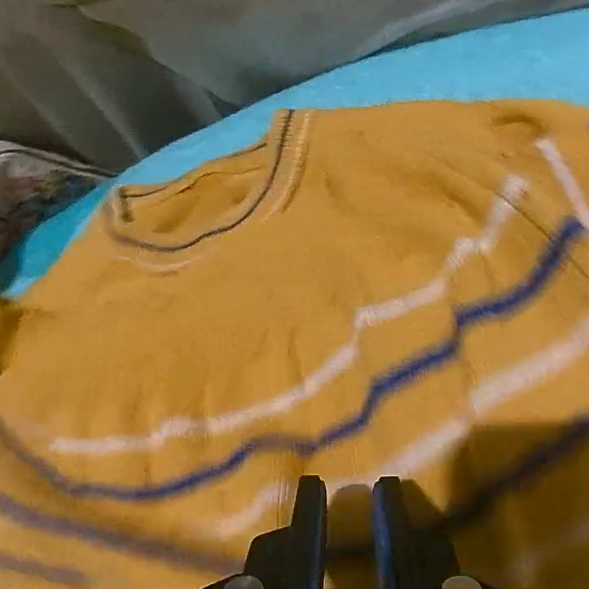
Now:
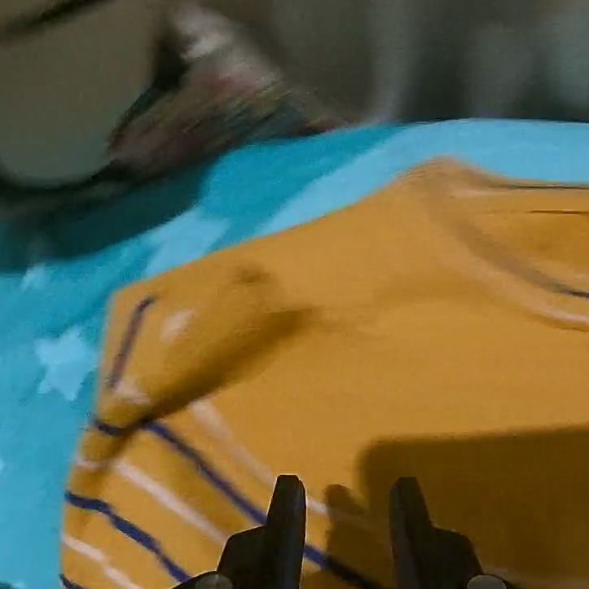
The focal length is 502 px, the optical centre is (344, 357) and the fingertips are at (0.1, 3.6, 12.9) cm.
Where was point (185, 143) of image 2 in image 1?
[7, 228]
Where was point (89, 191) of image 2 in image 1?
out of view
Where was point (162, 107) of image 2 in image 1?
out of view
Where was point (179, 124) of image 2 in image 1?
out of view
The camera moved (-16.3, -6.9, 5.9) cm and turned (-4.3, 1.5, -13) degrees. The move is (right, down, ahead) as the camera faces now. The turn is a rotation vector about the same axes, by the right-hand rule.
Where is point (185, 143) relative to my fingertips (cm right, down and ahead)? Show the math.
In image 1: (7, 228)
Lens distortion: too large to triangulate
Depth by eye ≈ 26.1 cm
Right of the camera ≈ -9.2 cm
Down from the camera ≈ -12.3 cm
From the fingertips = (right, down, depth) - fingertips = (-9.2, -12.3, 26.1) - (0.1, 3.6, 12.9) = (-9.3, -15.9, 13.2) cm
If I closed now, would that point be between the fingertips? no
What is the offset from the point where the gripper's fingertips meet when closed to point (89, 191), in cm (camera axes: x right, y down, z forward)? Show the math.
In image 1: out of view, so can't triangulate
Depth by eye ≈ 27.4 cm
Right of the camera ≈ -16.0 cm
Down from the camera ≈ -10.5 cm
From the fingertips = (right, down, depth) - fingertips = (-16.0, -10.5, 27.4) - (0.1, 3.6, 12.9) = (-16.1, -14.1, 14.5) cm
If I closed now, would that point be between the fingertips? no
